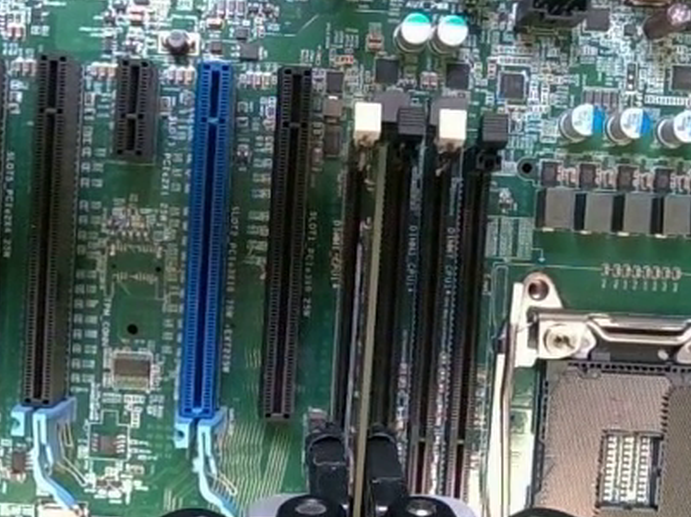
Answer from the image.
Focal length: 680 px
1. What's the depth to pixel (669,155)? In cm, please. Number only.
18.7
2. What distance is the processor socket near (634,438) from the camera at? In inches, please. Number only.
7.3
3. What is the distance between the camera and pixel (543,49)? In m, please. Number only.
0.184
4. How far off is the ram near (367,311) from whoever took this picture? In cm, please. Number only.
17.4
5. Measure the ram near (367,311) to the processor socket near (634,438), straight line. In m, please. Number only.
0.080
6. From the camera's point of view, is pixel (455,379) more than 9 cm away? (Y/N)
Y
